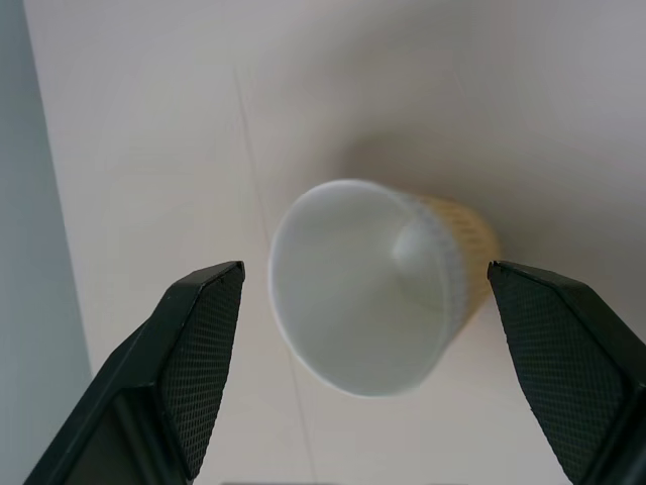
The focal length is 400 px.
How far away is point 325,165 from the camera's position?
0.238m

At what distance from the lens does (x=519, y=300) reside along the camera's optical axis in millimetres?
89

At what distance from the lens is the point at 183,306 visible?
7.0 centimetres

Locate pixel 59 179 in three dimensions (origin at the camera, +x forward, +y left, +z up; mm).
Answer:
(513, 345, 85)

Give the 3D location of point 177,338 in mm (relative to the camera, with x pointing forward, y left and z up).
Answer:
(64, 23, -15)

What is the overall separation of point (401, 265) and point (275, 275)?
0.077 meters

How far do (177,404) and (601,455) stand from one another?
70mm

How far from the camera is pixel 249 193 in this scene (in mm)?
285

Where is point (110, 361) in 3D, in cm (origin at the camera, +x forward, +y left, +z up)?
(6.2, 3.3, -1.8)

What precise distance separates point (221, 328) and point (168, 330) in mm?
21

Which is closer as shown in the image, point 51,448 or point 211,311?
point 51,448

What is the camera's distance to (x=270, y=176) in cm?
27.1

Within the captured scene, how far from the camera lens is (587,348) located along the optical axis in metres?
0.067

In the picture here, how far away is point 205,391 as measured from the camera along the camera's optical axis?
0.245ft

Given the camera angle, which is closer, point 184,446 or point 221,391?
point 184,446

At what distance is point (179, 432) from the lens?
6.4 cm

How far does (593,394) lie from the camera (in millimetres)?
66
